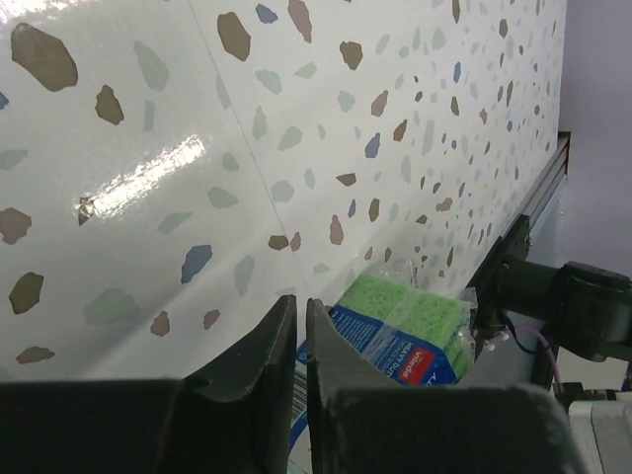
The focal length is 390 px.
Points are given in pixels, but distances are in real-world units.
range the point at (284, 34) to the point at (493, 70): 25.7 centimetres
the point at (284, 34) distance to camera: 17.7 centimetres
the point at (493, 70) camera distance: 35.4 centimetres
the point at (604, 342) camera distance: 36.3 centimetres
front-most of the point at (600, 354), the point at (38, 419): the point at (38, 419)
range to the point at (85, 143): 12.8 centimetres
d(the point at (276, 422), the point at (38, 419)): 4.9 centimetres
the point at (600, 354) to the point at (604, 342) straight line: 1.3 centimetres
